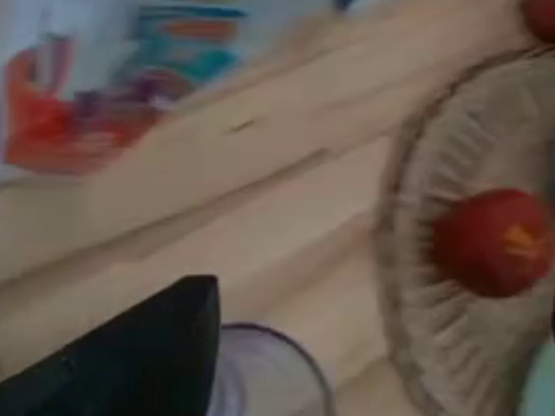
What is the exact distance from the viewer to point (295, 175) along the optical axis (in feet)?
1.517

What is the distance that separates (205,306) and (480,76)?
471 mm

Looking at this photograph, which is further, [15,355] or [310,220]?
[310,220]

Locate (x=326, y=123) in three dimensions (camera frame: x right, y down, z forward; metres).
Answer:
(0.036, -0.061, 0.476)

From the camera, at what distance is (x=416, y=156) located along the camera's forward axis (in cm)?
48.7

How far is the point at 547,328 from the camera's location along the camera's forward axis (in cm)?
49.9

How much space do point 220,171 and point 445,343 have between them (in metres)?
0.201

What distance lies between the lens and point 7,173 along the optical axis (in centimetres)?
37.9

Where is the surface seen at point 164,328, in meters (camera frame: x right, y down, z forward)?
(-0.014, 0.015, 0.084)

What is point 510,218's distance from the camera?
410 mm

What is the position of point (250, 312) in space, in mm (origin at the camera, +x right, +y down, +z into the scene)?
(-16, 68, 437)

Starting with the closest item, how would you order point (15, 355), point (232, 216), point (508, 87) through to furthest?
1. point (15, 355)
2. point (232, 216)
3. point (508, 87)

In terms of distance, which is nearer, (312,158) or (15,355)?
(15,355)

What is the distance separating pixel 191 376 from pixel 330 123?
0.398 metres

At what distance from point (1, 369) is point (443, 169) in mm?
323

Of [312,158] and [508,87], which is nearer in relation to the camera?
[312,158]

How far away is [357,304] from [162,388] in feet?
1.274

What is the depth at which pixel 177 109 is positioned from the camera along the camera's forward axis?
445 millimetres

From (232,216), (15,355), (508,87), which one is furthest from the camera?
(508,87)

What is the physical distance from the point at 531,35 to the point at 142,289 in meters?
0.384

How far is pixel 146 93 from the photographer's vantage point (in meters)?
0.284

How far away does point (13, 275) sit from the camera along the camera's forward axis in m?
0.399

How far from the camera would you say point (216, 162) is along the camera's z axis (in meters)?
0.446
